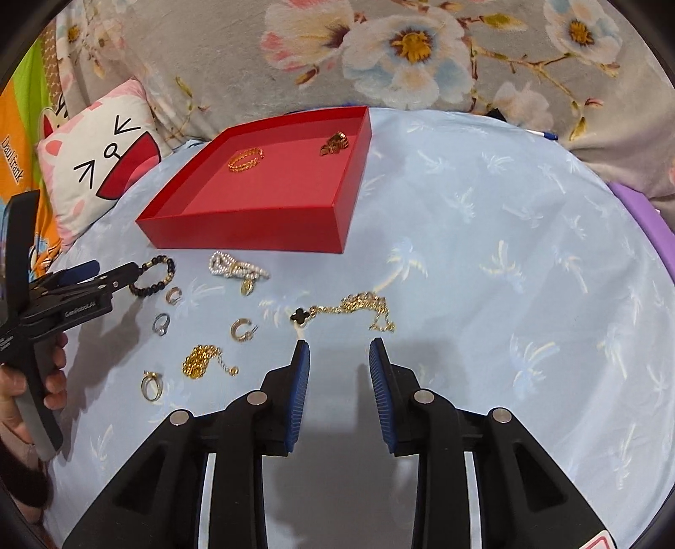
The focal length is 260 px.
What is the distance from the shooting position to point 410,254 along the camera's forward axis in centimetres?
20.2

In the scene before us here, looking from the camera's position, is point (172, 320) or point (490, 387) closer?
point (490, 387)

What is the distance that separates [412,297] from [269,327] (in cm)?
10.2

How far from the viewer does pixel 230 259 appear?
8.41 inches

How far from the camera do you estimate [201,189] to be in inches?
13.01

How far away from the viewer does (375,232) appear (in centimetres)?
22.4

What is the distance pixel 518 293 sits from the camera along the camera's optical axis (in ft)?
0.540

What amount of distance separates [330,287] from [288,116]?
0.303 m

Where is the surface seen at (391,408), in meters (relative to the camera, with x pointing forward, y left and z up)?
(0.076, -0.017, -0.040)

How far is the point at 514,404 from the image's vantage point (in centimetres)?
11.7

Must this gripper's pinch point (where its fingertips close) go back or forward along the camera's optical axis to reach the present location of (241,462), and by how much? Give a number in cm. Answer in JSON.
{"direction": "back", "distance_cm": 7.8}

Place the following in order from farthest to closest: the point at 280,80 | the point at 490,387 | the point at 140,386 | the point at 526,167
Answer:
the point at 280,80 > the point at 526,167 > the point at 140,386 > the point at 490,387

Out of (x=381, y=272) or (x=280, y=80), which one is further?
(x=280, y=80)

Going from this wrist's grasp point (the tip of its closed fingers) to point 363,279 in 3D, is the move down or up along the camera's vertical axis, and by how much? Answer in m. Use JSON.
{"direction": "up", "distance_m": 0.039}

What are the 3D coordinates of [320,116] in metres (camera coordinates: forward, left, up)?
(0.328, 0.027, 0.246)

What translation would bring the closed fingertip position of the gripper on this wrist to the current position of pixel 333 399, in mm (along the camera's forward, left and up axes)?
(11, 4, -30)

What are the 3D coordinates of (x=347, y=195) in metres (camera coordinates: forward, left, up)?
(0.211, -0.007, 0.074)

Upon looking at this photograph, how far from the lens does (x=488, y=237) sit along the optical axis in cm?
20.4

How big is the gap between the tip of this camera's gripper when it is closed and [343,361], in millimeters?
28

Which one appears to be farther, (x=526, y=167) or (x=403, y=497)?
(x=526, y=167)

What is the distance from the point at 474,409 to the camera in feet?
0.400

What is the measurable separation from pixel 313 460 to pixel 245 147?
0.454 meters

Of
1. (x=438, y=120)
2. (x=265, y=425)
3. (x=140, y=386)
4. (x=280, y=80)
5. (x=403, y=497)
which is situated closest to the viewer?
(x=265, y=425)

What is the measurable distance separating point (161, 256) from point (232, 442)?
262 mm

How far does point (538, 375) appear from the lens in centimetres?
12.4

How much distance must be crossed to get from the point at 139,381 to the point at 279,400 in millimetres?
164

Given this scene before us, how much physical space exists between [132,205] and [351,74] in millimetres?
483
